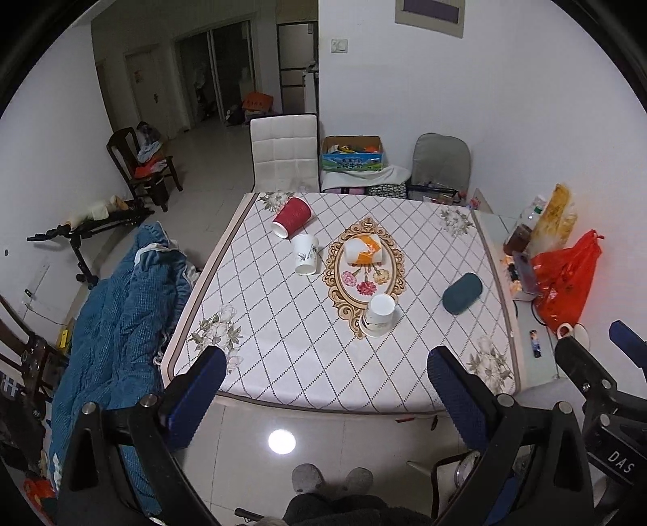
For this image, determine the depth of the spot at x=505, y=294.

~25.1in

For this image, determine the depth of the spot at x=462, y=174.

~56.7in

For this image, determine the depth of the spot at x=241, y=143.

~112.8in

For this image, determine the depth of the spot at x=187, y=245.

~69.3in

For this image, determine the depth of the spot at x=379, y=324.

~21.4in

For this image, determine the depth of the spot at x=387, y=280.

~27.4in

